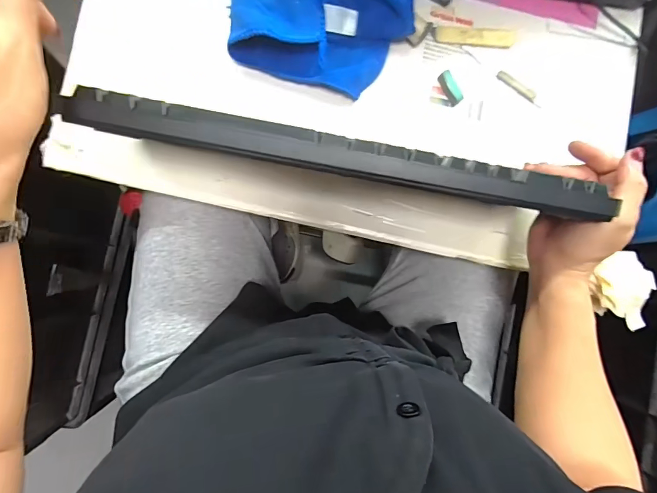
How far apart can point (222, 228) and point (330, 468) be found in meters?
0.332

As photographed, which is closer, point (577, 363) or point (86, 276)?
point (577, 363)

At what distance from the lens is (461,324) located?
47.5 cm

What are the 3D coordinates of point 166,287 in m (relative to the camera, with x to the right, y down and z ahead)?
(-0.187, 0.047, 0.446)

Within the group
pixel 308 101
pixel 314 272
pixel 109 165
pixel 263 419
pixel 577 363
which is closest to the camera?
pixel 263 419

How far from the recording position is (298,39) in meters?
0.398

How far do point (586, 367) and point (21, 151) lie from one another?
46.8 cm

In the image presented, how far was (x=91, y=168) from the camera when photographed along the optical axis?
0.409 metres

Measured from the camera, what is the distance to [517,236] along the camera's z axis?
1.443 ft

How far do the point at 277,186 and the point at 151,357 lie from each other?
0.787 feet

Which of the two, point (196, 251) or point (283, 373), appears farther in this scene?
point (196, 251)

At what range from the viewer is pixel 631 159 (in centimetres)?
33.0

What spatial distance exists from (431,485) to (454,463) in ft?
0.067

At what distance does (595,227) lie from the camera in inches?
12.93

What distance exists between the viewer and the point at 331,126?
453mm

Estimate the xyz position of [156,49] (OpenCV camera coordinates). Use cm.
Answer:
(-19.2, -22.1, 43.4)

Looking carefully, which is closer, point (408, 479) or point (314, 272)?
point (408, 479)

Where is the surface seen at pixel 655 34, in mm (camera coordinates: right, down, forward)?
(723, -468, 857)

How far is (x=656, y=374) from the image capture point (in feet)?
1.423

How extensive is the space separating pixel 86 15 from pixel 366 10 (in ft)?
0.984

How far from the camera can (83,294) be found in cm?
69.1

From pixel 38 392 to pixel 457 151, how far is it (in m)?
0.750

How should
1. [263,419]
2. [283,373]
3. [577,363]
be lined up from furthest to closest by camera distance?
1. [577,363]
2. [283,373]
3. [263,419]
